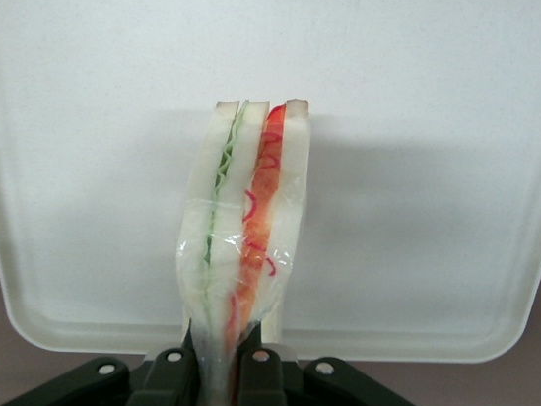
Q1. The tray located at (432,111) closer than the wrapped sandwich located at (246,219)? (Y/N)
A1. N

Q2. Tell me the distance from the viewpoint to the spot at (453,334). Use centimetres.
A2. 29.9 cm

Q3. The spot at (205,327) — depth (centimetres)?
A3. 12.6 cm

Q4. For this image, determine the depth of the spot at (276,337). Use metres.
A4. 0.134 m

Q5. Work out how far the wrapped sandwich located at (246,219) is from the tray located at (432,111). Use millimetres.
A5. 161 mm

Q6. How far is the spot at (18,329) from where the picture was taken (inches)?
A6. 10.9 in

